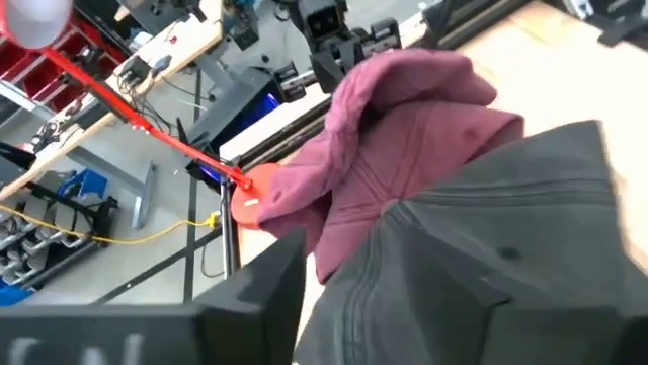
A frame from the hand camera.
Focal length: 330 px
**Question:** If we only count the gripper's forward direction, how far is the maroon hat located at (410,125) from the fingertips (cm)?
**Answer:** 12.0 centimetres

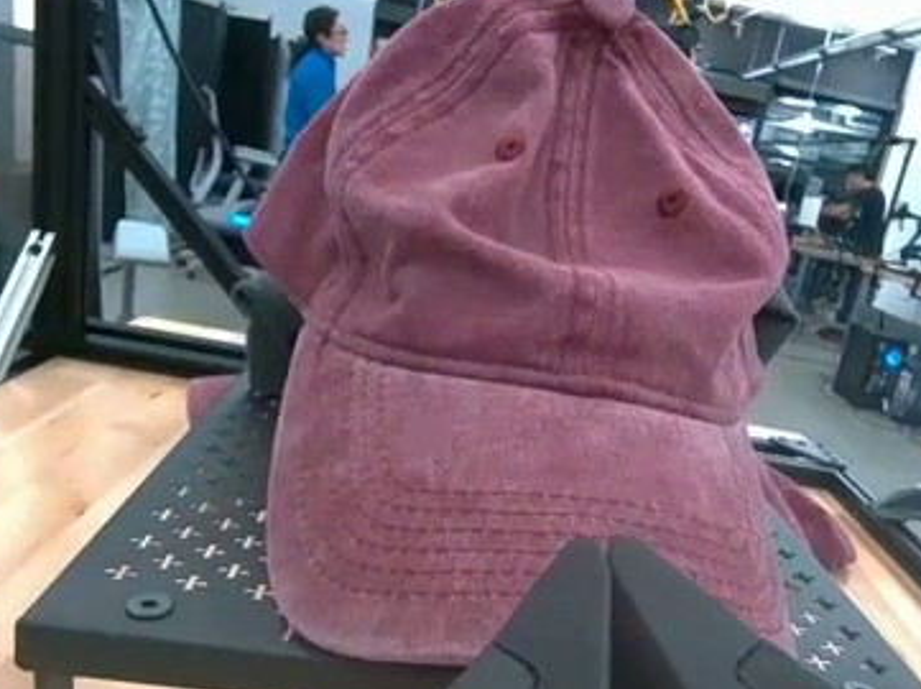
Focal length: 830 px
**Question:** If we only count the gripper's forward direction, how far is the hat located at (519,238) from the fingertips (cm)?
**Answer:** 13.4 centimetres

